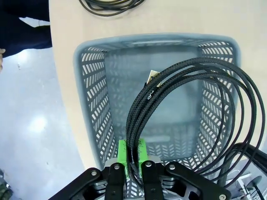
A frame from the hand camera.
Question: Please compute the straight-line distance between pixel (228, 56) and pixel (47, 59). (Unit: inches) Round it. Just the number.
Answer: 50

Question: Seen from the camera, which is farther off, pixel (75, 194) or pixel (228, 56)?
Answer: pixel (228, 56)

Question: distance camera pixel (220, 131)
(Unit: inches) Round it. Just the number.
Answer: 9

Question: What distance is pixel (47, 59) from the camera at? (Unit: inches) Round it. Just the number.
Answer: 42

